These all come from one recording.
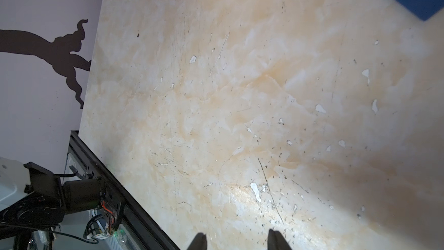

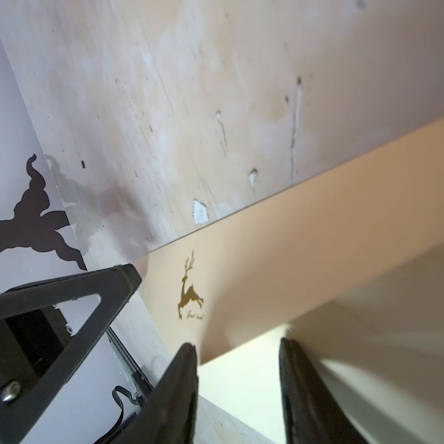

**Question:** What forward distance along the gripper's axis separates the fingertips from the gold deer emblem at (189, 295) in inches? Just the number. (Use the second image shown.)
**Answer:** 1.8

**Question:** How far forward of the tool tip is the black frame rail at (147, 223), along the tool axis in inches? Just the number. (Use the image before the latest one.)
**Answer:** 5.8

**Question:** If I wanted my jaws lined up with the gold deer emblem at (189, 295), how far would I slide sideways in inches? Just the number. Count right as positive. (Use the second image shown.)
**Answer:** -1.2

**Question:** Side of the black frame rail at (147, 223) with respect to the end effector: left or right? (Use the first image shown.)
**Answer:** left

